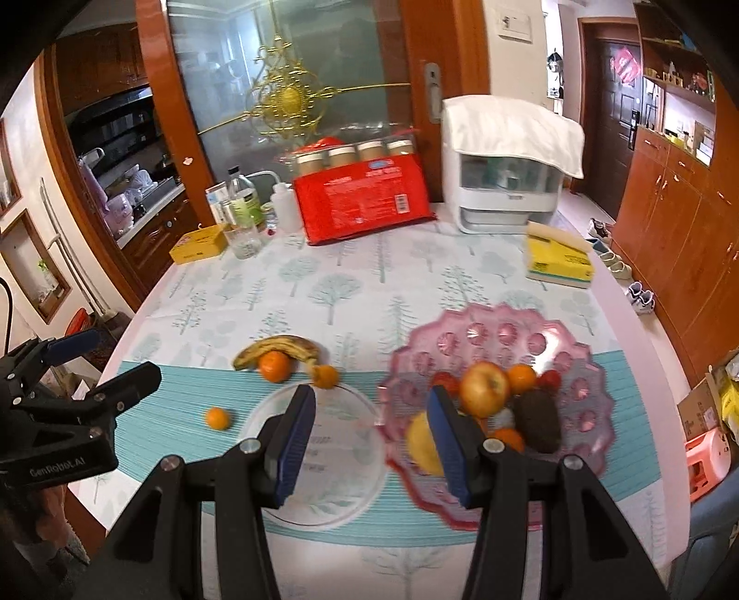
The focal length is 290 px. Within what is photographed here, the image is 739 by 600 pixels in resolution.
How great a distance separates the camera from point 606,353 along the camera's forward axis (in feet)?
1.082

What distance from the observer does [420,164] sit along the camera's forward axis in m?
0.563

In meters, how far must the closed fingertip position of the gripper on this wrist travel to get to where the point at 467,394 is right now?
0.193

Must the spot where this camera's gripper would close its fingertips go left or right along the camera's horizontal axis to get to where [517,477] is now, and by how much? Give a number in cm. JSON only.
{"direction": "right", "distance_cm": 3.8}

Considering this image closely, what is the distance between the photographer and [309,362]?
366 mm

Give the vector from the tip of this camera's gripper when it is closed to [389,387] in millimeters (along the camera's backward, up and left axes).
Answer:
(-159, -36, -18)

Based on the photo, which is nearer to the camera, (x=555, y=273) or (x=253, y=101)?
(x=555, y=273)

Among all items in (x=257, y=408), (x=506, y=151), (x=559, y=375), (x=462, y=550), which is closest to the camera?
(x=462, y=550)

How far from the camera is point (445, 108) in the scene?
407 millimetres

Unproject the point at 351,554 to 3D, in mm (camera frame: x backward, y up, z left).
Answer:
(-222, -254, 20)

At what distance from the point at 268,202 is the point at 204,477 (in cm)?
75.4

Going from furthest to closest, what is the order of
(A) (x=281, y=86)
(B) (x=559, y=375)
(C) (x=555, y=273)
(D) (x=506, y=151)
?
(A) (x=281, y=86)
(C) (x=555, y=273)
(D) (x=506, y=151)
(B) (x=559, y=375)

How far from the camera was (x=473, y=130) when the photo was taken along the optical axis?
0.390m

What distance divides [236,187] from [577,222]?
8.354 feet

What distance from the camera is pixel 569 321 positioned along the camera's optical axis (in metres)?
0.385

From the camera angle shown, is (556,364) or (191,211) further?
(191,211)

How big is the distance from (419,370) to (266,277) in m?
0.392

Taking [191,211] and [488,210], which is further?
[191,211]

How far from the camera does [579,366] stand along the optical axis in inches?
10.80

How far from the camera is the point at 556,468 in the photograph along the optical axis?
6.2cm

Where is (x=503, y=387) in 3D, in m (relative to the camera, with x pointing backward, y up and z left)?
(-0.281, -0.077, -0.148)

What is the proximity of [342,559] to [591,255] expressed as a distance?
2.363 ft

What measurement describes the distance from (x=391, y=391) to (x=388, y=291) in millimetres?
230

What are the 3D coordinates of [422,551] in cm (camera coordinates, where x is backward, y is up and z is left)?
(-21.7, -24.6, -5.5)

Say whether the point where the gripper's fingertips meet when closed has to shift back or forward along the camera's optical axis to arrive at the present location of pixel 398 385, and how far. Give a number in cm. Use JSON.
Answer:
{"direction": "forward", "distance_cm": 16.9}

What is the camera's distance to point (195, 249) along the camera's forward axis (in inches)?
25.69

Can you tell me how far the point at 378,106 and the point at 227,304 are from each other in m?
0.588
